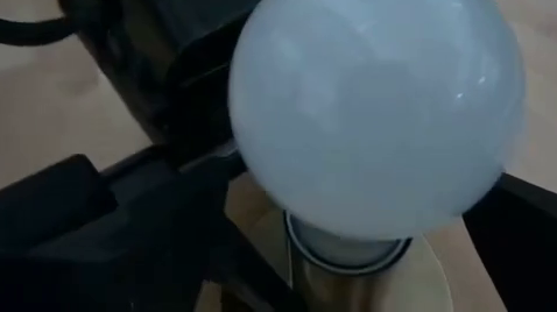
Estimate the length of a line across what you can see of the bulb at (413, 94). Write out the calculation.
True size ≈ 5.5 cm
Edge pixels: (230, 94), (523, 94)
Size in pixels = 523 − 230 = 293 px
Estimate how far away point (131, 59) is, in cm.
15.7
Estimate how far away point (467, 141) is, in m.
0.064
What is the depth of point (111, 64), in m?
0.173
